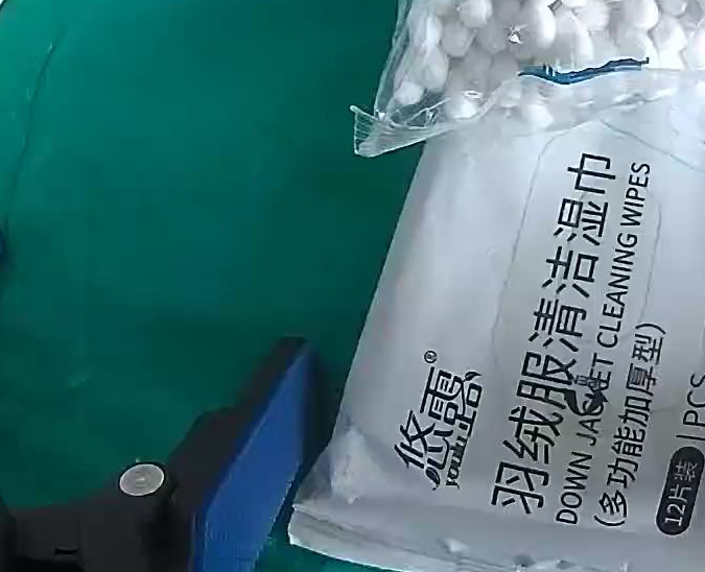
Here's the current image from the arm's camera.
Locate the wipes pack with one point. (590, 354)
Need depth of the spot at (641, 155) from the camera. (Unit: mm) Maybe 106 mm.
What's the depth of the spot at (68, 314) in this frame, in mm? It's about 154 mm away.
